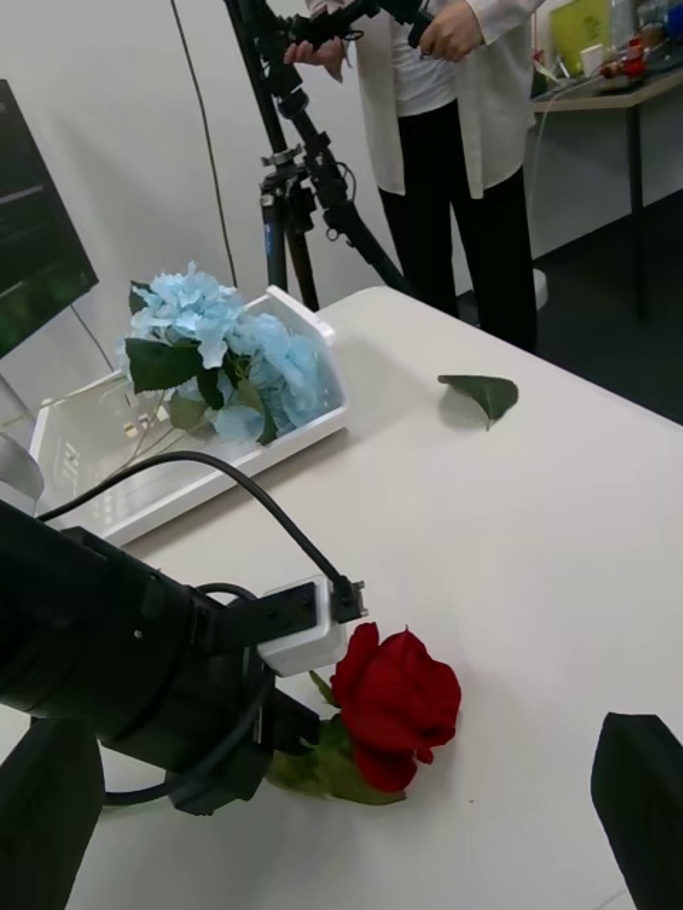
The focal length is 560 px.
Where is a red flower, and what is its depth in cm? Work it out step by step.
Position in the image: (392, 705)
Edges: (352, 741), (429, 655)
Size in the image = sqrt((429 - 352)^2 + (741 - 655)^2) = 115 px
Actual size: about 6.7 cm
Distance = focal length * actual size / size in the image = 560 * 6.7 / 115 = 32.6 cm
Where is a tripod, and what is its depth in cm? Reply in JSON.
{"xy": [285, 201], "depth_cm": 108.4}
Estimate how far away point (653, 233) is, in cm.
241.5
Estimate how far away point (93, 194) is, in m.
1.984
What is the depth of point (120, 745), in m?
0.273
